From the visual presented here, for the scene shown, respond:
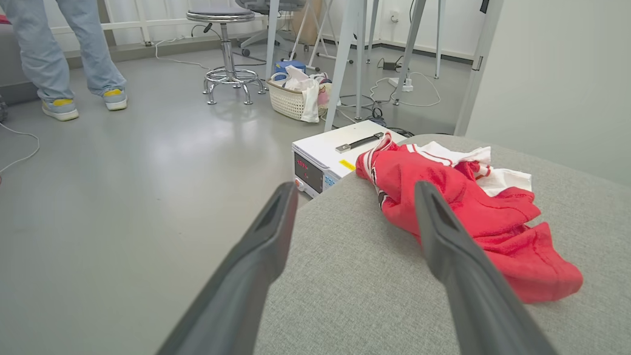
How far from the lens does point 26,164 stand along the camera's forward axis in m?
1.143

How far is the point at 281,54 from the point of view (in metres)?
2.536

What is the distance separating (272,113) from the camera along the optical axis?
61.56 inches

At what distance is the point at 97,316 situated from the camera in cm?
64.4

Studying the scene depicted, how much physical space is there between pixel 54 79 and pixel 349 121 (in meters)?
1.284

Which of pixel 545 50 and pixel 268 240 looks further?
pixel 545 50

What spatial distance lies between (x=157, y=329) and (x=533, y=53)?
0.968 m

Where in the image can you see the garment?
(470, 218)

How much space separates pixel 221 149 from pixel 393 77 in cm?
150.6

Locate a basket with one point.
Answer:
(292,96)

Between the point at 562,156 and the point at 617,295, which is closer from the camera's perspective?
the point at 617,295

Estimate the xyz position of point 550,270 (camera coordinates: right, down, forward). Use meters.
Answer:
(0.185, 0.074, 0.215)

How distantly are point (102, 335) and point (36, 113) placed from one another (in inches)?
58.95

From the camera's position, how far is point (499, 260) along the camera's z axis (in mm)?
235

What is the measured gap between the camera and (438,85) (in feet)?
6.808

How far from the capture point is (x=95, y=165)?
113.6 cm

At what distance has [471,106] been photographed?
725 mm

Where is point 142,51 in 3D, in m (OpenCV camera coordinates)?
(-1.378, -1.010, 2.447)

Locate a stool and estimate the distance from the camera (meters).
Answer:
(226, 47), 1.572 meters
